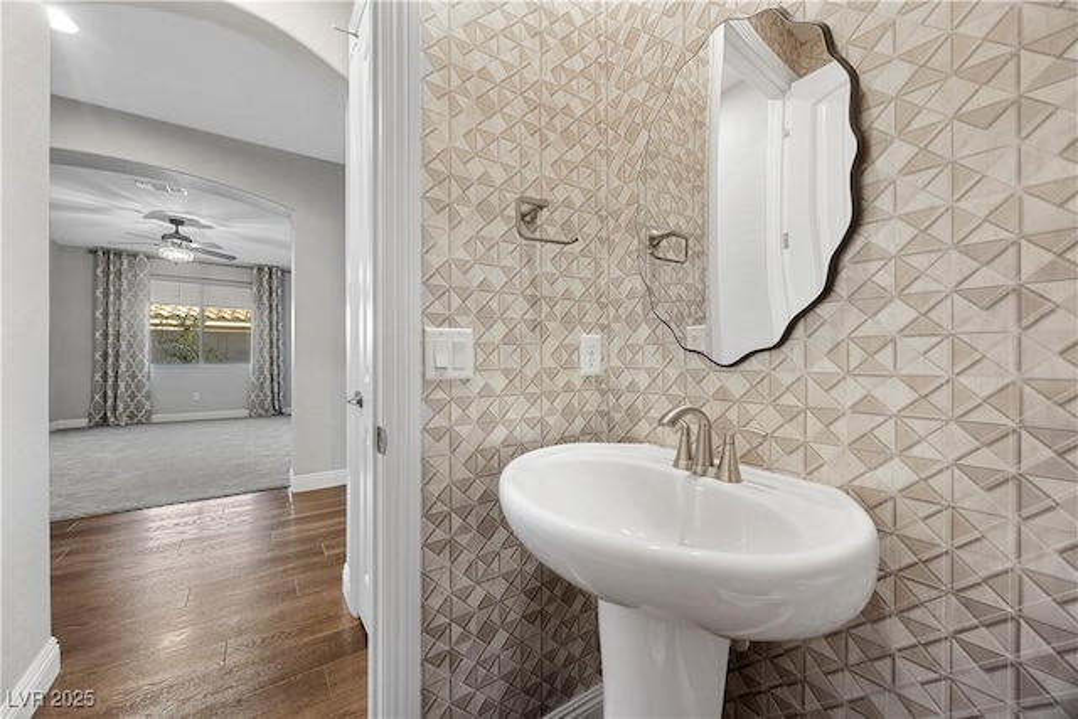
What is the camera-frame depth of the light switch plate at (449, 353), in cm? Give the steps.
Edge pixels: (449, 327), (449, 379)
Physical size across the view ≈ 11.7 cm
Apparent size = 379 − 327 = 52 px
Focal length ≈ 450 px
Depth = focal length × physical size ÷ apparent size = 450 × 11.7 ÷ 52 = 101.2 cm
